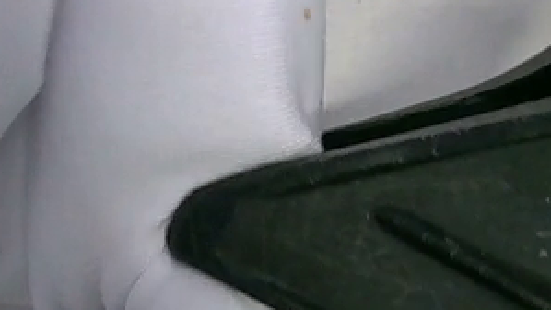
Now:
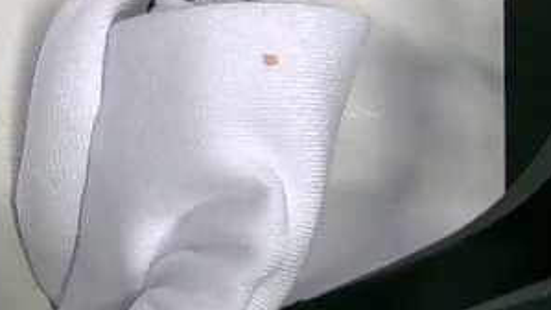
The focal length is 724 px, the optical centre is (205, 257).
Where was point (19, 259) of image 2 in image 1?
out of view
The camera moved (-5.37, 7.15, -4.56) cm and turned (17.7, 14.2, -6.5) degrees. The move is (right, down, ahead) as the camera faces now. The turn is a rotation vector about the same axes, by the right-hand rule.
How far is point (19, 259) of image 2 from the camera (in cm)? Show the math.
In image 1: out of view, so can't triangulate
Estimated depth: about 14.9 cm
